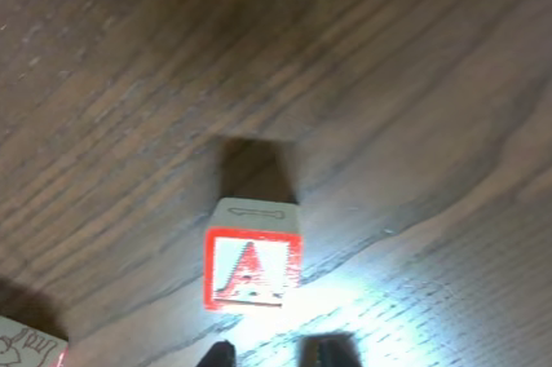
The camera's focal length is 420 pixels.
> Let's figure out how wide the cube @ (254, 235) is. (in inches) Tell me briefly.
Somewhere near 1.1in.
> What's the camera depth reading for the cow drawing, in inches? Tell me briefly.
About 6.4in.
> depth from camera for the cube @ (254, 235)
(in inches) Tell me briefly.
Depth: 5.0in.
